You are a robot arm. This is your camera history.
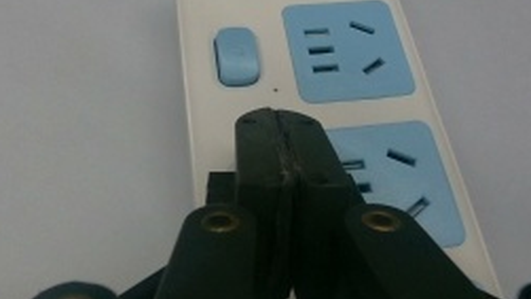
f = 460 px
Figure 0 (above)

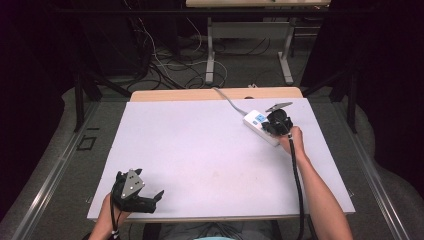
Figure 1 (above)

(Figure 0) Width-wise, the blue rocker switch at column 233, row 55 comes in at 1.2 cm.
